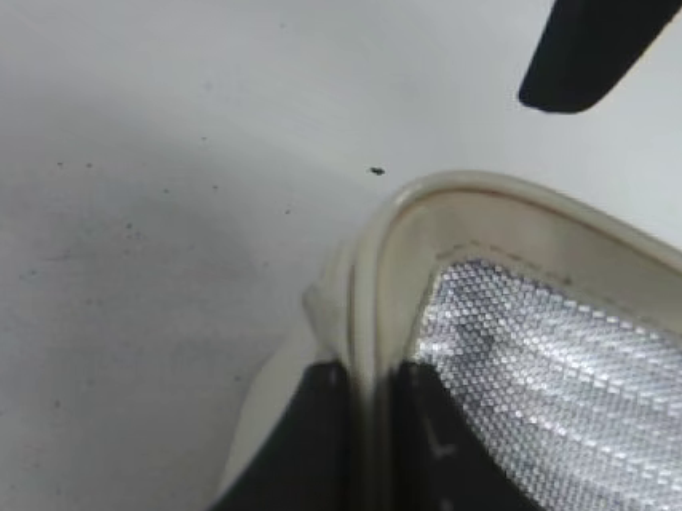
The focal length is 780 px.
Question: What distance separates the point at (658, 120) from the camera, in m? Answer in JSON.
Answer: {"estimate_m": 0.299}

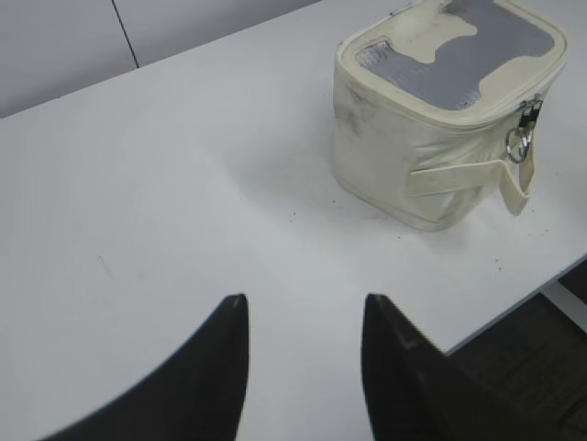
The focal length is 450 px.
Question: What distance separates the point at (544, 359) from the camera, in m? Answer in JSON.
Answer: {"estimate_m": 1.015}

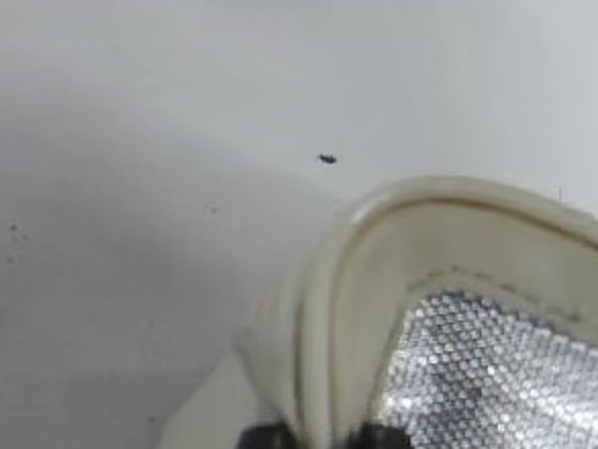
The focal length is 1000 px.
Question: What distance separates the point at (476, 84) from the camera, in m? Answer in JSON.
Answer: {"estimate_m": 0.293}

